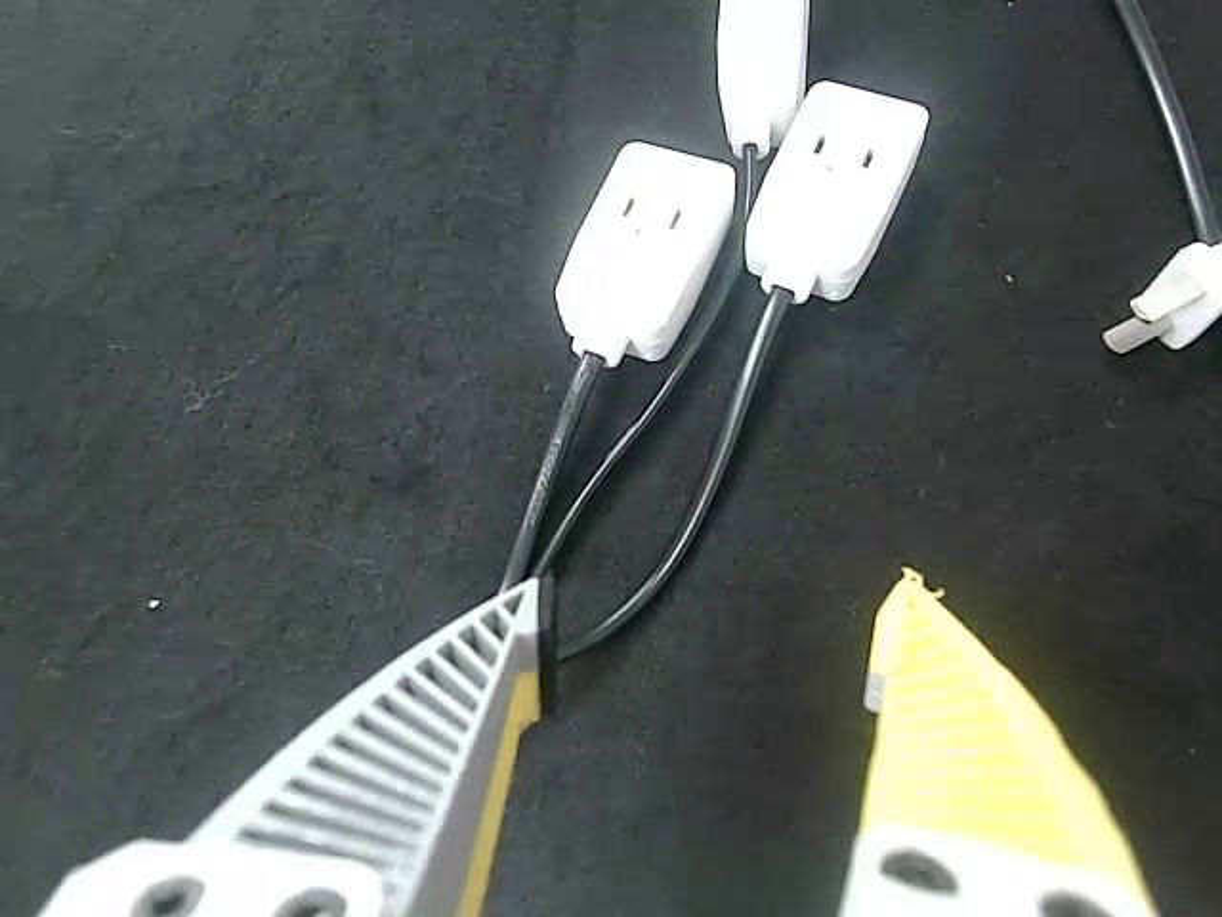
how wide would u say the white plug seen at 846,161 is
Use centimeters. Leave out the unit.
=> 2.9
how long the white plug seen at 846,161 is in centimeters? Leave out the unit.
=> 5.3
